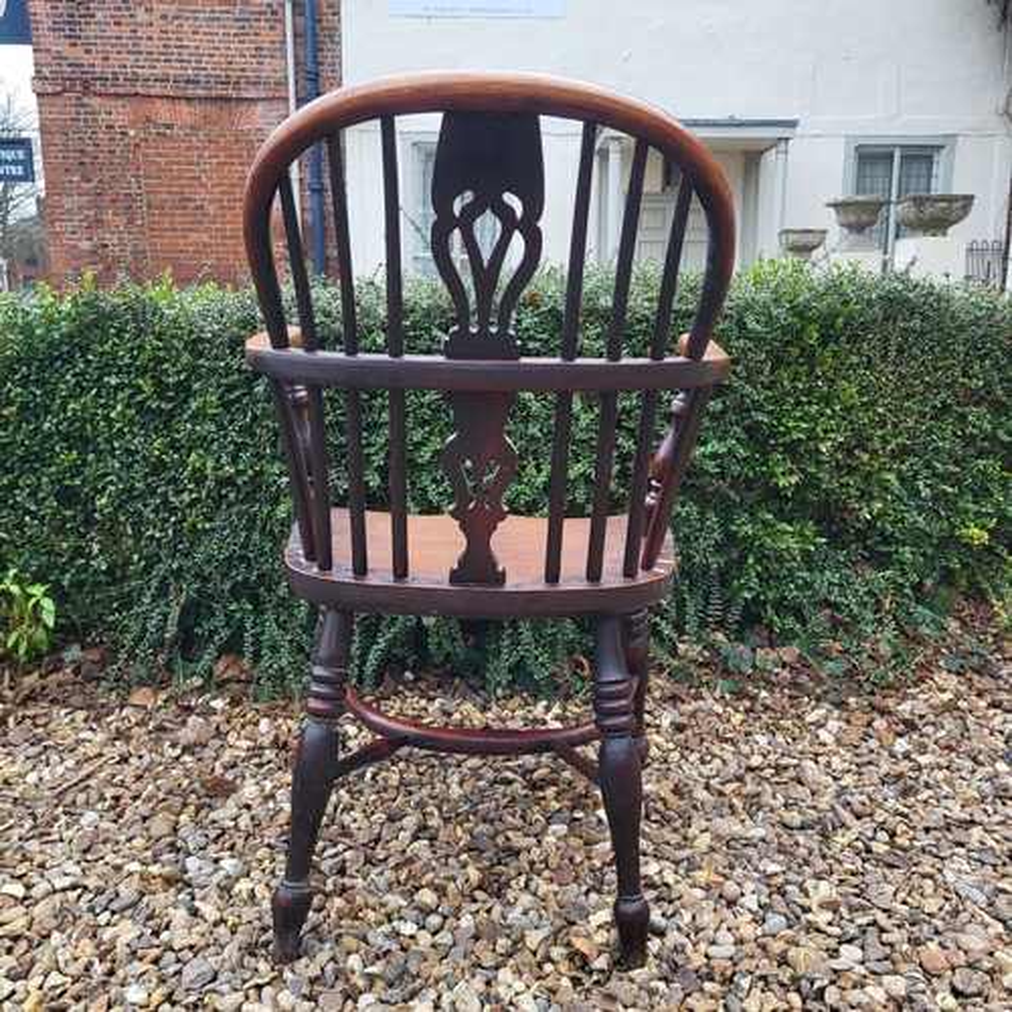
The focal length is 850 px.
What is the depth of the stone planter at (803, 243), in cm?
708.2
